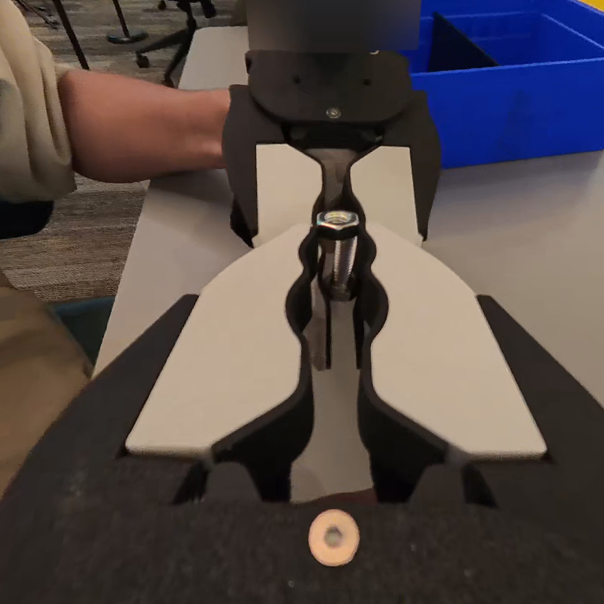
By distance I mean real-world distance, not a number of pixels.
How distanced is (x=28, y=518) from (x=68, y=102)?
38.0cm

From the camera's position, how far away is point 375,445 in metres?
0.08

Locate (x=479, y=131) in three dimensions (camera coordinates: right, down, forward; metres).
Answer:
(0.164, -0.157, 0.341)

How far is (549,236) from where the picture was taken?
12.39 inches

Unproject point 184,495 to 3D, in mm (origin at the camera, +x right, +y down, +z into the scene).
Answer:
(-16, 27, 64)

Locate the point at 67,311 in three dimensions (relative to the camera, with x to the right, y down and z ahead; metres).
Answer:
(-0.260, 0.005, 0.490)

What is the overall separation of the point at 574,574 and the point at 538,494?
12mm

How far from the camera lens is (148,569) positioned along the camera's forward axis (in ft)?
0.17

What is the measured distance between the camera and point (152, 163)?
357mm

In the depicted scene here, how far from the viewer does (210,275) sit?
311 mm

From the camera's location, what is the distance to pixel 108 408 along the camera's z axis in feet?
0.24

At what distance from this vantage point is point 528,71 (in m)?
0.29

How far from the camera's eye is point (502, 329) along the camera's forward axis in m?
0.08

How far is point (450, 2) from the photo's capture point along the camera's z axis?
1.379 ft
